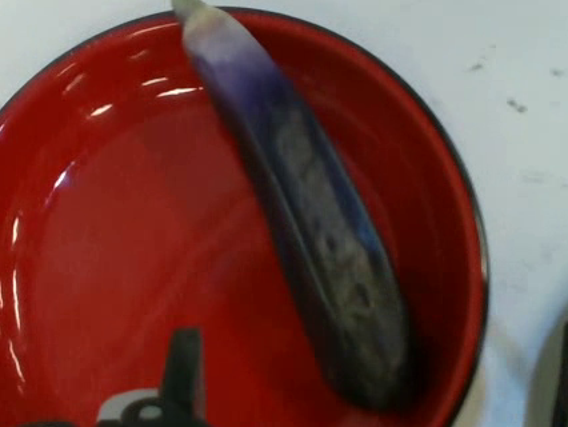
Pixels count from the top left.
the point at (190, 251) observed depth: 38 centimetres.
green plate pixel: Not in this picture.
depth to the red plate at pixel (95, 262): 39 centimetres.
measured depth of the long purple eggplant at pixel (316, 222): 33 centimetres.
